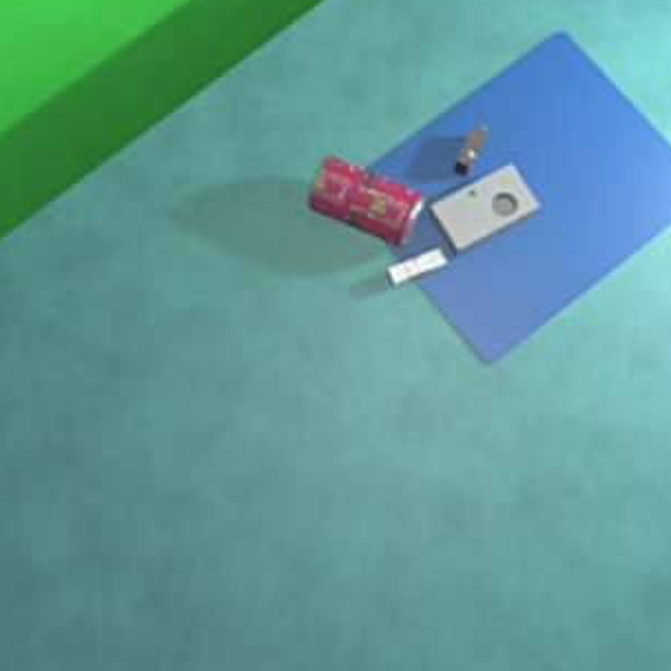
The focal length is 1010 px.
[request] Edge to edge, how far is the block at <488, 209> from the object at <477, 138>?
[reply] 0.020 m
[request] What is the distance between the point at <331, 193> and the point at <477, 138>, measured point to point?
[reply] 0.189 m
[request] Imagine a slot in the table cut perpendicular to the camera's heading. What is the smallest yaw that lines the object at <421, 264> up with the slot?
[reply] 22°
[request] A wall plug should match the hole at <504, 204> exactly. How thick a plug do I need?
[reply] 0.030 m
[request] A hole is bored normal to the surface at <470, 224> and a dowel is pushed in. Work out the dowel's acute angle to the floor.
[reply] 89°
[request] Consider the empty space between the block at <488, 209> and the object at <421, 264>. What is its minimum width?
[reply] 0.014 m
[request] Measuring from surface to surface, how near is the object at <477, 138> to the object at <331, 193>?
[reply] 0.059 m
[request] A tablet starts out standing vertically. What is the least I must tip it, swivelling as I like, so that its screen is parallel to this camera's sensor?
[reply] 75°
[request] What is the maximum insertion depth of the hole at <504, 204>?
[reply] 0.017 m
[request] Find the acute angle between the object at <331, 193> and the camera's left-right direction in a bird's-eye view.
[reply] 24°
